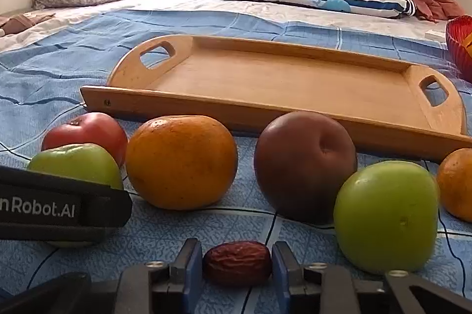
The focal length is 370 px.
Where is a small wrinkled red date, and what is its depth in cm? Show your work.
Pixel: (235, 264)
Edges: (237, 240), (237, 288)
Size in the image = 288 − 240 = 48 px
Actual size ≈ 1.9 cm
Depth = focal length × actual size / size in the image = 370 × 1.9 / 48 = 14.6 cm
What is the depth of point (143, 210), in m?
0.218
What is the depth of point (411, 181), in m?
0.163
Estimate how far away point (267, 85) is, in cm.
41.3
